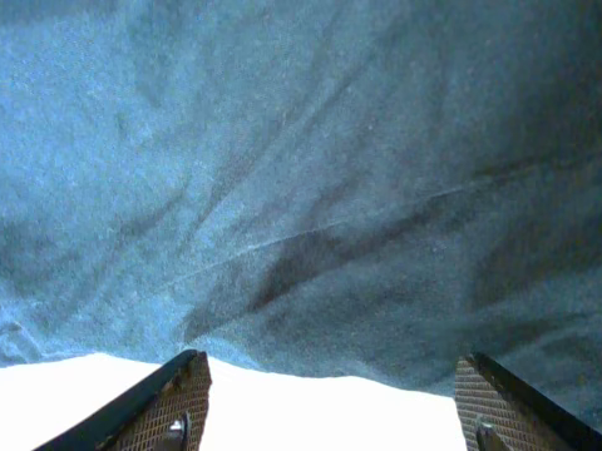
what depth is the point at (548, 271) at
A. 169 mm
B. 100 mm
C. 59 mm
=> B. 100 mm
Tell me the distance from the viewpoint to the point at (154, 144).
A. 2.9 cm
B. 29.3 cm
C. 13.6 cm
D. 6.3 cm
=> C. 13.6 cm
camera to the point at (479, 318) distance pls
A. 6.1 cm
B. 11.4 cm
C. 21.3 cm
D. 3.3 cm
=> B. 11.4 cm
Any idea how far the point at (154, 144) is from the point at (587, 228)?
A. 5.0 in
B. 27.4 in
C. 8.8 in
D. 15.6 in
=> A. 5.0 in
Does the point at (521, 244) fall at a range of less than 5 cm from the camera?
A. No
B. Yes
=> A. No
